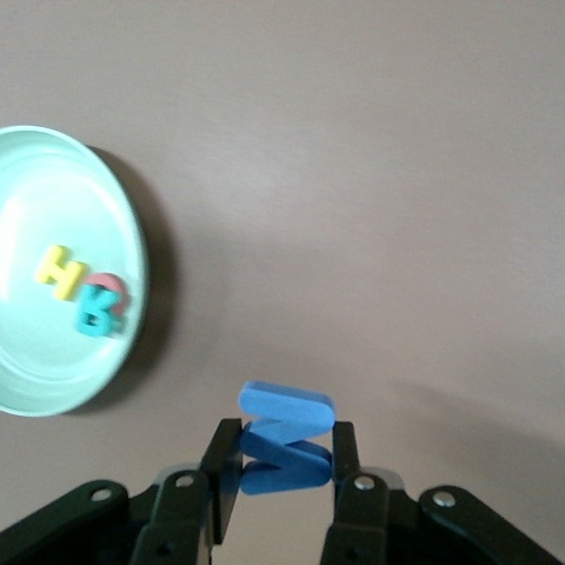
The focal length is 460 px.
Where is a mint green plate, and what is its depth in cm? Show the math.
Location: (24, 188)
Endpoints: (40, 127), (40, 414)
Apparent size = 414 - 127 = 287 px
Actual size ≈ 19.4 cm
Depth = focal length * actual size / apparent size = 460 * 19.4 / 287 = 31.1 cm
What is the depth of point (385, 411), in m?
0.269
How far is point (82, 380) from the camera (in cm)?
31.3
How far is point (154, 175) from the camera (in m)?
0.307
